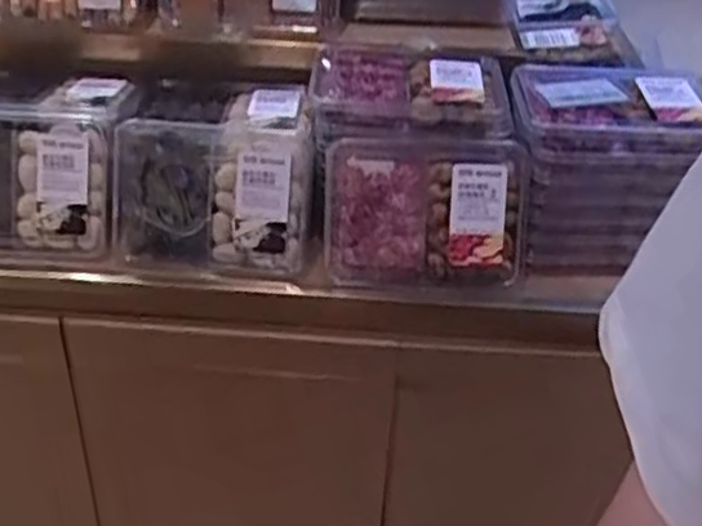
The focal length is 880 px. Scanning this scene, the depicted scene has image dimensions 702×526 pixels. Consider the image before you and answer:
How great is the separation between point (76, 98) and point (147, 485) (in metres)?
0.516

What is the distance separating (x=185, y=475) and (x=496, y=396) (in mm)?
422

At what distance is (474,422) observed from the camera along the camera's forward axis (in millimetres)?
1036

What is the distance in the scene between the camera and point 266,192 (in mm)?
940

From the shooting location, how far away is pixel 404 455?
3.396 ft

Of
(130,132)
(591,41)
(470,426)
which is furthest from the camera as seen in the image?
(591,41)

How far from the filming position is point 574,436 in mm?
1076

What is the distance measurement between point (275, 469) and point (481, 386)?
300 millimetres

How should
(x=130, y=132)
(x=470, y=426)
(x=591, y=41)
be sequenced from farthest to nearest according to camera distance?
1. (x=591, y=41)
2. (x=470, y=426)
3. (x=130, y=132)

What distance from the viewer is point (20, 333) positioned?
3.183ft

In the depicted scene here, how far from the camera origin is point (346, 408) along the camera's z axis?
3.498 feet

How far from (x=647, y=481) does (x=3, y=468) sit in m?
0.965

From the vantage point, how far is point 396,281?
0.947 meters

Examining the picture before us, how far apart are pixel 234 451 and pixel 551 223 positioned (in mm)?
480

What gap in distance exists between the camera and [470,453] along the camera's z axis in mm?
1055

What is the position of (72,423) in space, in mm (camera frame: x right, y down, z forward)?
(-352, 203, 1096)

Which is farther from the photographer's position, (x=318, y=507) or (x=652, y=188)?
(x=318, y=507)

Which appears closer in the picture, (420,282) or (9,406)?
(420,282)

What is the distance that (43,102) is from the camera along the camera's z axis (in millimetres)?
965

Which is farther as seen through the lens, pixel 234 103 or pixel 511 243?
pixel 234 103

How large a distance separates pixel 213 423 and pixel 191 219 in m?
0.248

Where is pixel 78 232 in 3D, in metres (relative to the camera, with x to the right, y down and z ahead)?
(-0.300, -0.033, 0.952)

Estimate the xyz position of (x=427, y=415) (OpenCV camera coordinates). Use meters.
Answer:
(0.088, 0.176, 1.013)
